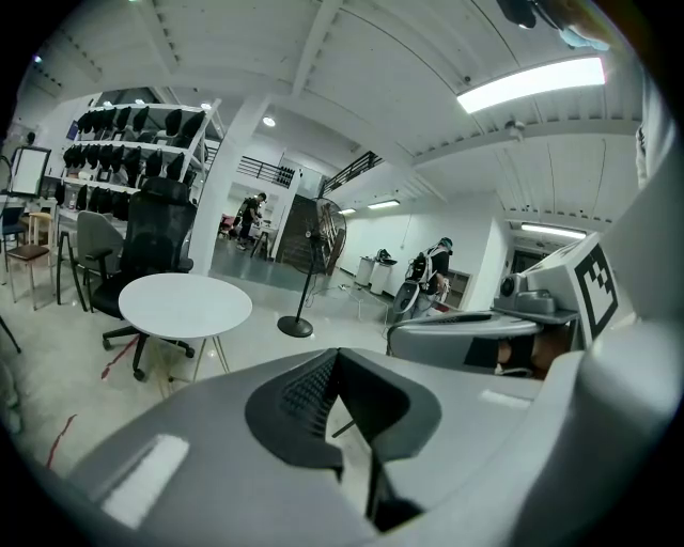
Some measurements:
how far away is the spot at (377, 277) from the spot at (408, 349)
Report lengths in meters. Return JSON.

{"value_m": 3.87}

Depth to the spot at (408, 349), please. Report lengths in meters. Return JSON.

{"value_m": 0.10}

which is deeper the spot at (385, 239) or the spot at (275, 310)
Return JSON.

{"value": "spot at (385, 239)"}

